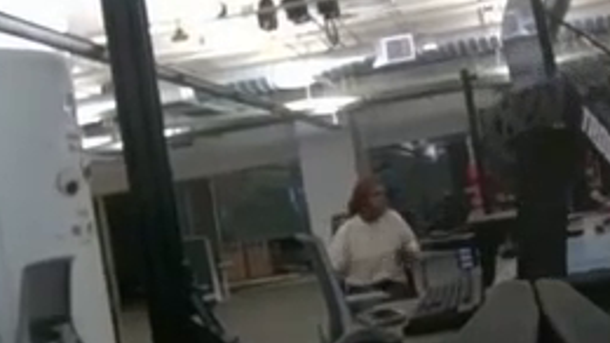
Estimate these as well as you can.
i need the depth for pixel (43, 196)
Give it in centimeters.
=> Around 381.4 cm.
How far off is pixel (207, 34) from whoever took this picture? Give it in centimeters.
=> The camera is 498.7 cm from pixel (207, 34).
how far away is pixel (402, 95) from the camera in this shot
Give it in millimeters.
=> Around 4825 mm.
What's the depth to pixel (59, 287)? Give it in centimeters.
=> 378.1 cm, roughly.
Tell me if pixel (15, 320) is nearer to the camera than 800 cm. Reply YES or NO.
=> YES
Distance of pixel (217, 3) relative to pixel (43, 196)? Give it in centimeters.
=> About 174.0 cm, straight-line.
